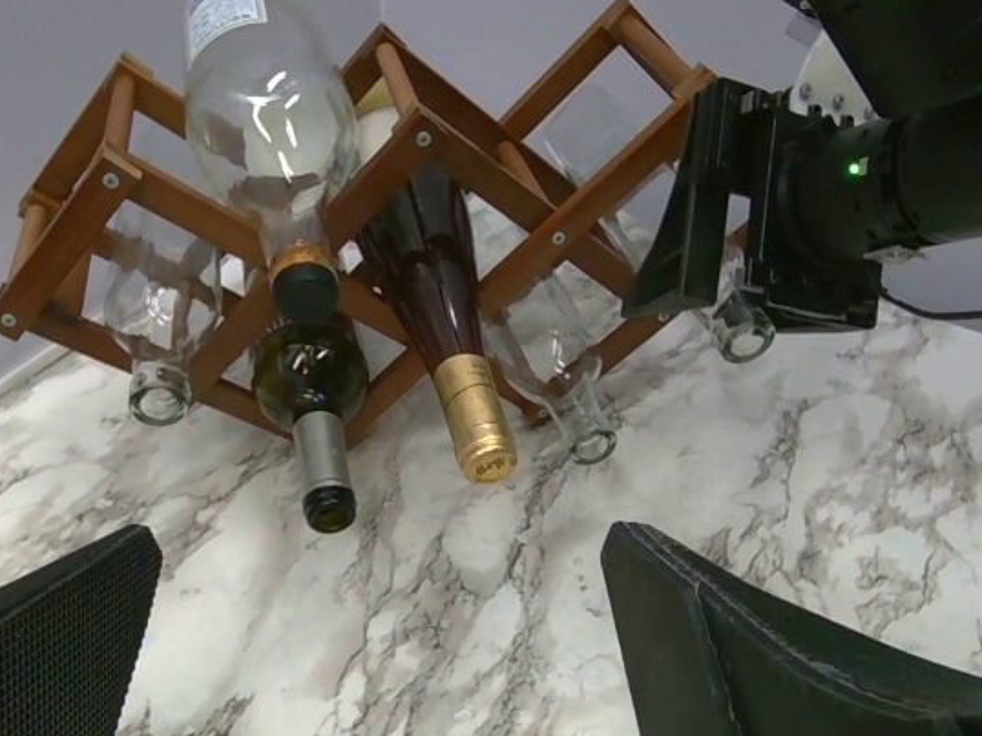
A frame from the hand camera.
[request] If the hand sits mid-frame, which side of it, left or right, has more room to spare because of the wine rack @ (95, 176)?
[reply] right
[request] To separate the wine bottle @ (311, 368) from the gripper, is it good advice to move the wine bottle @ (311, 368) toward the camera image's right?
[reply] no
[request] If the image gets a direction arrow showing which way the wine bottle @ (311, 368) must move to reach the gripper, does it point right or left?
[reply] right
